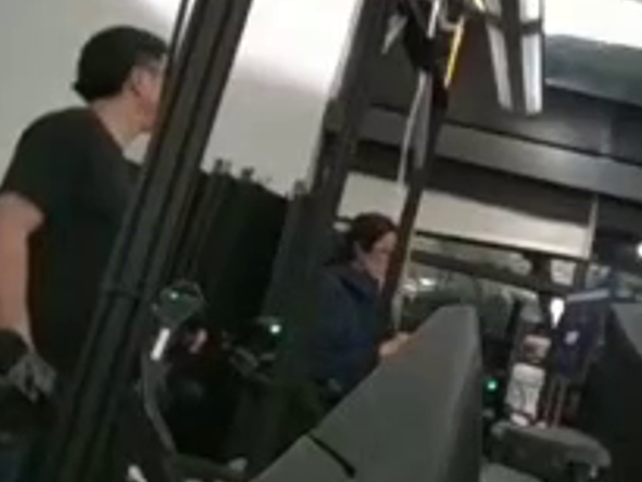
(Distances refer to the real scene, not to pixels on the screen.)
Q: Could you work out the distance between the spot at pixel x=515, y=173 and the spot at pixel x=252, y=236?
A: 1.30 m
Q: Could you work out the distance between the spot at pixel x=230, y=17 and the spot at pixel x=330, y=29?
A: 3.10 m
Q: Could you work out the distance between the spot at pixel x=424, y=377 and the spot at pixel x=537, y=173?
A: 4.22 m
Q: How far back from the spot at pixel x=252, y=236 is the spot at pixel x=571, y=189 along the optical axis?
A: 0.67 m
Q: In terms of distance from the camera, does the spot at pixel x=330, y=29 exceed the spot at pixel x=230, y=17? Return a boolean.
A: true
